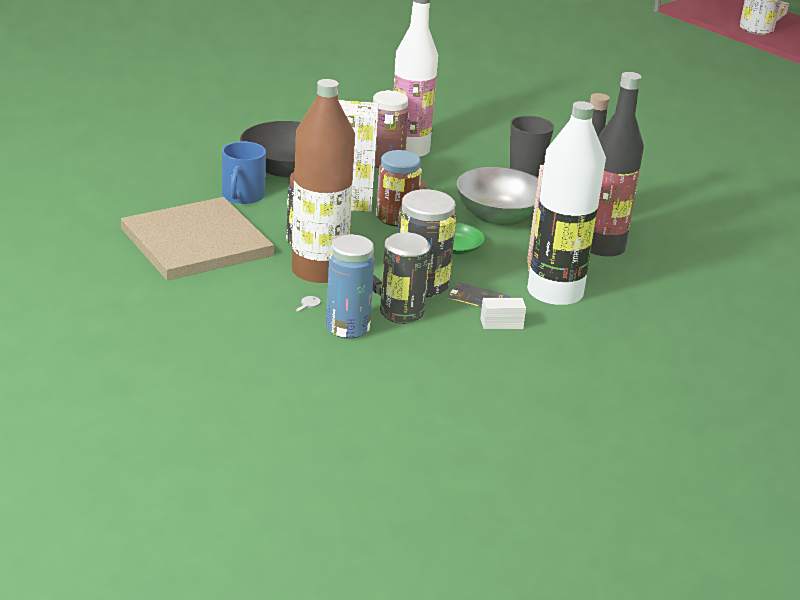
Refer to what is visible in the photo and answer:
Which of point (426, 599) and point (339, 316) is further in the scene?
point (339, 316)

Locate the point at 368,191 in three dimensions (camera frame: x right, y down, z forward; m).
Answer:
(-0.053, -0.182, 2.271)

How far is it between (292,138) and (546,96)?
60.7 cm

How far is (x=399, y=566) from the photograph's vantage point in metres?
1.551

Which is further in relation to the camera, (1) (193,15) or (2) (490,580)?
(1) (193,15)

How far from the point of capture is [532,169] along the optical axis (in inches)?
94.32

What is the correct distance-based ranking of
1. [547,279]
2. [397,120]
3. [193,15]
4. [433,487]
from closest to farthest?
[433,487] < [547,279] < [397,120] < [193,15]

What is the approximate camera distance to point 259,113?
8.557ft

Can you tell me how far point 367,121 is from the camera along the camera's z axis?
220.5 cm

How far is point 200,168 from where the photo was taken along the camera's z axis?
2388 millimetres

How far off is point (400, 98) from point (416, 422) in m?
0.793

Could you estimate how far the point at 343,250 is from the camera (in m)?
1.883

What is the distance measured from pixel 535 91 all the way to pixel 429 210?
893 mm

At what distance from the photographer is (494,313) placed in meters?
1.987

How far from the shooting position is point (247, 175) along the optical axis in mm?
2259

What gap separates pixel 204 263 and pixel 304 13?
1196mm

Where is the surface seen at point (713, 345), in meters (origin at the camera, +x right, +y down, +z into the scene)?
(0.465, 0.068, 2.005)
